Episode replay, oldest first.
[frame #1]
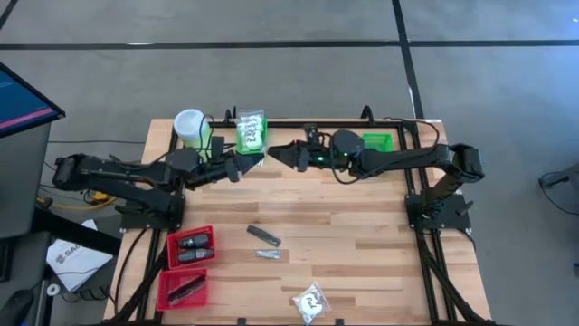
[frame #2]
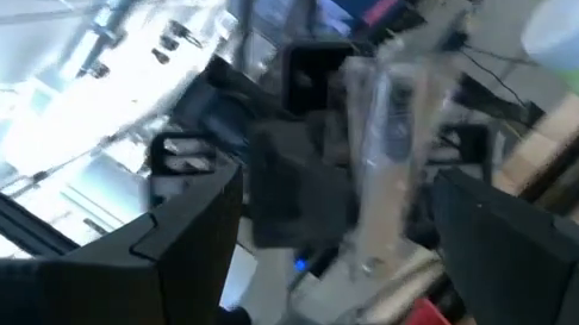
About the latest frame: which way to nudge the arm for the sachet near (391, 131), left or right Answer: Right
